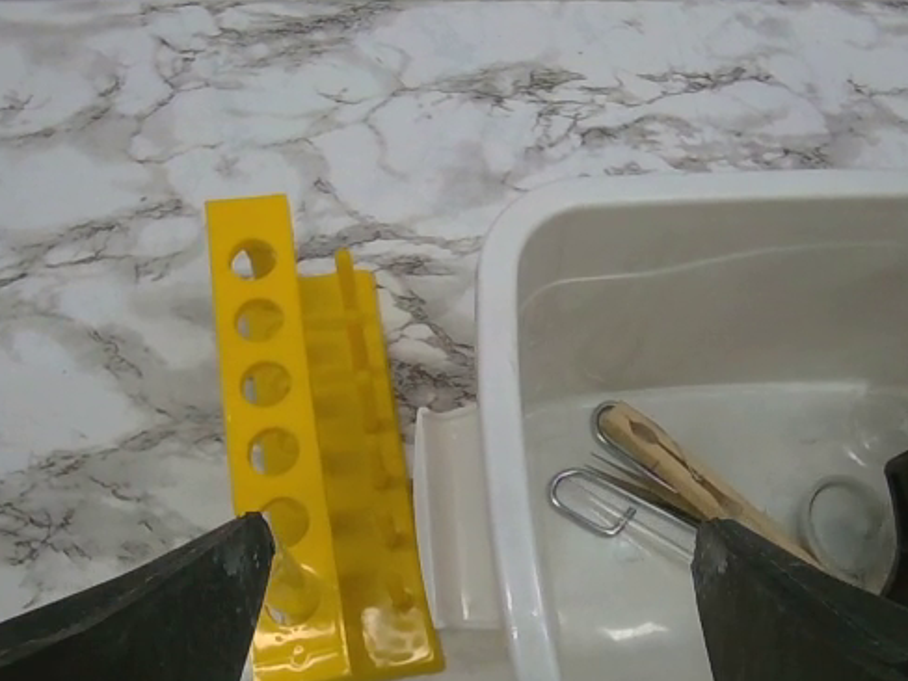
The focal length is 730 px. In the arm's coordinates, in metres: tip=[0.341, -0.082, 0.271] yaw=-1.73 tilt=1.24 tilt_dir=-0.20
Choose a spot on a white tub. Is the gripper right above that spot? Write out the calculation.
White tub: at (756, 307)
Where the gripper would land: (455, 613)
Error right in the image ≈ 0.145 m
Error up in the image ≈ 0.156 m
Image right, in the arm's axes = (cos(yaw), sin(yaw)) = (cos(-1.73), sin(-1.73)) = (-0.159, -0.987)
Image up, in the arm's axes = (-sin(yaw), cos(yaw)) = (0.987, -0.159)
Move = error right * image right + error up * image up = 0.145 * (-0.159, -0.987) + 0.156 * (0.987, -0.159) = (0.131, -0.168) m
Target = tip + move = (0.341, -0.082) + (0.131, -0.168) = (0.472, -0.250) m
Distance to move = sqrt(0.131^2 + (-0.168)^2) = 0.213 m
Lined up (within 0.02 m)? 0.213 >= 0.02, so no
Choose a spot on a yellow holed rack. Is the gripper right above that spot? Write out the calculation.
Yellow holed rack: at (317, 464)
Where the gripper would land: (455, 613)
Error right in the image ≈ -0.060 m
Error up in the image ≈ 0.068 m
Image right, in the arm's axes = (cos(yaw), sin(yaw)) = (cos(-1.73), sin(-1.73)) = (-0.159, -0.987)
Image up, in the arm's axes = (-sin(yaw), cos(yaw)) = (0.987, -0.159)
Move = error right * image right + error up * image up = -0.060 * (-0.159, -0.987) + 0.068 * (0.987, -0.159) = (0.077, 0.048) m
Target = tip + move = (0.341, -0.082) + (0.077, 0.048) = (0.418, -0.034) m
Distance to move = sqrt(0.077^2 + 0.048^2) = 0.091 m
Lined up (within 0.02 m)? 0.091 >= 0.02, so no
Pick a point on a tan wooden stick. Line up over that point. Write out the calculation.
Tan wooden stick: at (706, 492)
Where the gripper would land: (455, 613)
Error right in the image ≈ 0.141 m
Error up in the image ≈ 0.083 m
Image right, in the arm's axes = (cos(yaw), sin(yaw)) = (cos(-1.73), sin(-1.73)) = (-0.159, -0.987)
Image up, in the arm's axes = (-sin(yaw), cos(yaw)) = (0.987, -0.159)
Move = error right * image right + error up * image up = 0.141 * (-0.159, -0.987) + 0.083 * (0.987, -0.159) = (0.060, -0.152) m
Target = tip + move = (0.341, -0.082) + (0.060, -0.152) = (0.401, -0.234) m
Distance to move = sqrt(0.060^2 + (-0.152)^2) = 0.163 m
Already lined up (within 0.02 m)? 0.163 >= 0.02, so no
